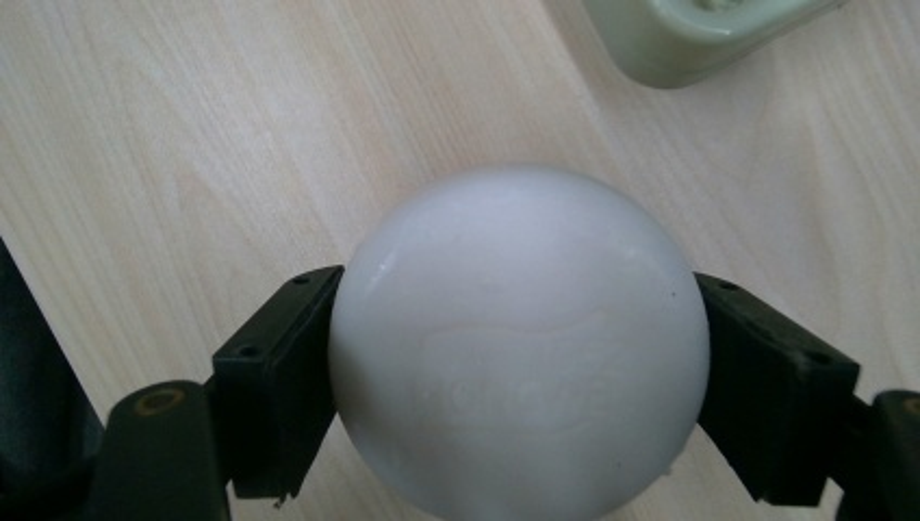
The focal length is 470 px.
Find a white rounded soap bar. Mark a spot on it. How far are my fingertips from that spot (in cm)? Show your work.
Where the fingertips would meet: pixel (496, 287), depth ≈ 11.2 cm
White rounded soap bar: pixel (519, 346), depth ≈ 6.9 cm
Ahead = object depth - fingertip depth = 6.9 - 11.2 = -4.3 cm
Right of the fingertips ≈ 0.0 cm
Down from the fingertips ≈ 0.6 cm
Distance = sqrt(ahead^2 + right^2 + down^2) = sqrt((-4.3)^2 + 0.0^2 + 0.6^2) = 4.3 cm
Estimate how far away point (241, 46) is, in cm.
15.6
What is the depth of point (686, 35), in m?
0.116
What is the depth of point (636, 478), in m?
0.072
